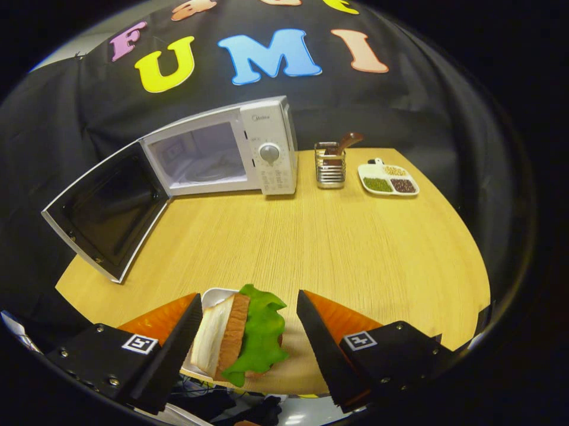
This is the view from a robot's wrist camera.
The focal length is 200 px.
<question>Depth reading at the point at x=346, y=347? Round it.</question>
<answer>Approx. 0.07 m</answer>
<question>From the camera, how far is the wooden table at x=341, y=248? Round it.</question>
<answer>Approx. 0.32 m</answer>
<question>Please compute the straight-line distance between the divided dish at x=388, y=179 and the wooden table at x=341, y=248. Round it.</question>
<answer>Approx. 0.30 m</answer>
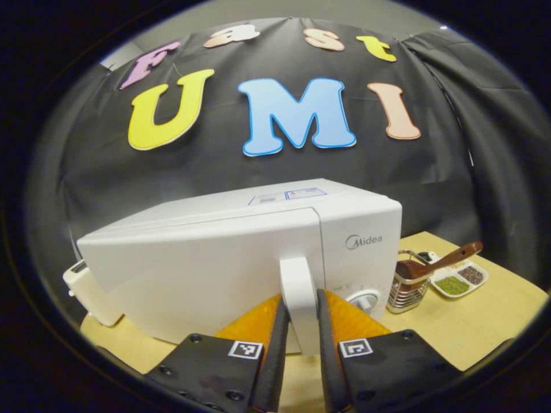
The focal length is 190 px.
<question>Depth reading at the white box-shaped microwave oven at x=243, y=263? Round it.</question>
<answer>Approx. 0.14 m</answer>
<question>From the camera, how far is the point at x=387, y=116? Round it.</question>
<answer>Approx. 0.52 m</answer>
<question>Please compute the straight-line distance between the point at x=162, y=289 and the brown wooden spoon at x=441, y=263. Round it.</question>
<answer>Approx. 0.38 m</answer>
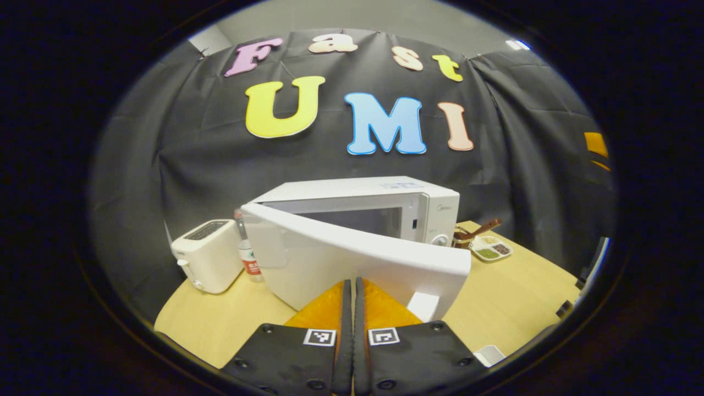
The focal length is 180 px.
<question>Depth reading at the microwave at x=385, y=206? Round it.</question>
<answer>Approx. 0.34 m</answer>
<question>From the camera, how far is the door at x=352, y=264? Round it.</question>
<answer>Approx. 0.15 m</answer>
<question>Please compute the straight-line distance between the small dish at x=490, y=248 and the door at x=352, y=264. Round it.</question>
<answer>Approx. 0.63 m</answer>
